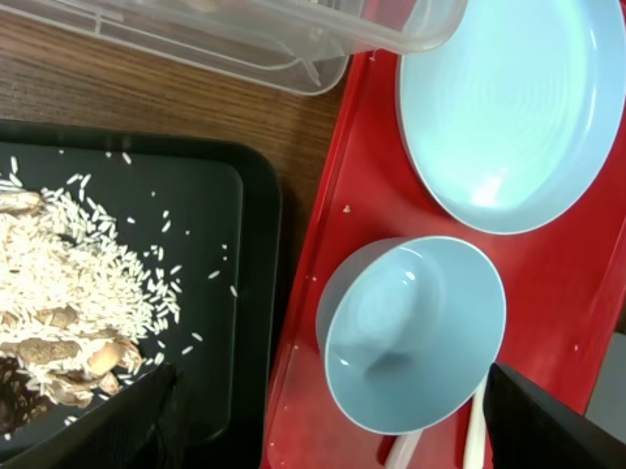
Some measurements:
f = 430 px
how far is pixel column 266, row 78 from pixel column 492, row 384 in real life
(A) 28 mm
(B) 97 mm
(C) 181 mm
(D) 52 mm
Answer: (C)
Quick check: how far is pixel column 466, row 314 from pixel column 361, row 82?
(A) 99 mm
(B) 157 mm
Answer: (B)
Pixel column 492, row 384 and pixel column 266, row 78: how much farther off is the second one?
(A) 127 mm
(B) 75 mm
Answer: (A)
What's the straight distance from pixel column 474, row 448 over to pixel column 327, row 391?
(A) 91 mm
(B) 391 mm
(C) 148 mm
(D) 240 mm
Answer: (C)
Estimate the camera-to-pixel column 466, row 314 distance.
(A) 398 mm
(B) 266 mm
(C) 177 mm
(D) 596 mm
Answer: (B)
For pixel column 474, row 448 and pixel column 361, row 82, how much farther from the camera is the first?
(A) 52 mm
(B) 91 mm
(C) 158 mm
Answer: (B)
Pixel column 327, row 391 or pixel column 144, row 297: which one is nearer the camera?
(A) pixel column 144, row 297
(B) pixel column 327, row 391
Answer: (A)
